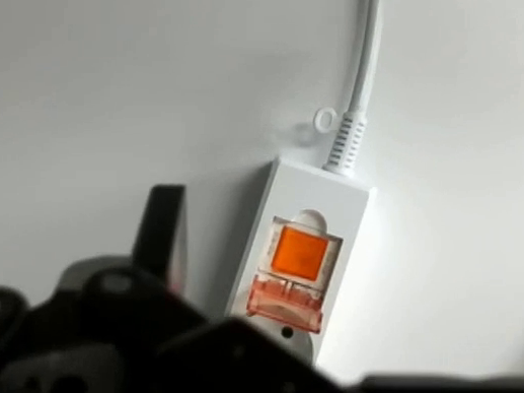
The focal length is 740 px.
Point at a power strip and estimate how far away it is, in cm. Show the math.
Position in the image: (315, 199)
Opposite edges: (249, 242), (343, 274)
Apparent span = √((343 - 249)² + (274 - 242)²) = 99 px
True span ≈ 4.7 cm
Distance from the camera = focal length × true span / apparent span = 740 × 4.7 / 99 = 35.1 cm
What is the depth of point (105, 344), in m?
0.108
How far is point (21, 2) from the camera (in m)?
0.380
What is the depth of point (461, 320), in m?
0.368
